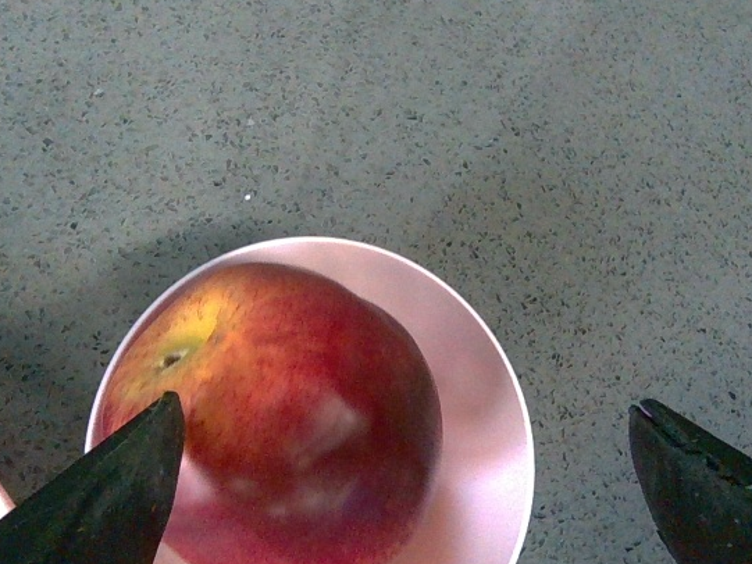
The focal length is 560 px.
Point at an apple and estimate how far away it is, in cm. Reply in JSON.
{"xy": [306, 392], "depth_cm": 10.5}
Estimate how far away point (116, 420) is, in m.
0.12
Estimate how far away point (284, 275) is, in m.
0.12
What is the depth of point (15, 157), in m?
0.20
